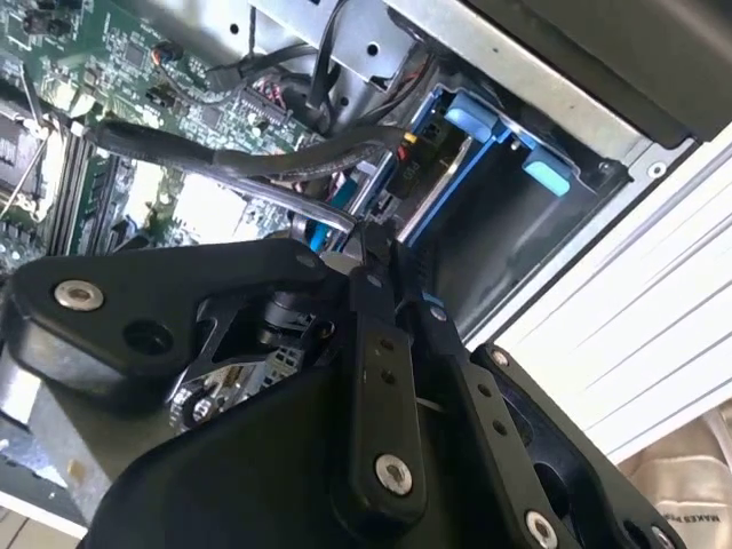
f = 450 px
Input: Check if the disk at pixel (439,172) is closer to camera than point (142,84). (yes/no)
Output: yes
Input: From the camera, how far is point (335,395)?
Output: 83mm.
Input: Point (350,424) vs point (502,21): is the first one nearer the camera? (yes/no)
Output: yes
Input: What is the depth value of point (631,442)?
Output: I'd estimate 428mm.
Input: In this picture, how far from the camera is point (533,181)?
Output: It's roughly 220mm from the lens.
Input: Estimate how far from the lens point (361,325) is.
Output: Looks like 95mm.
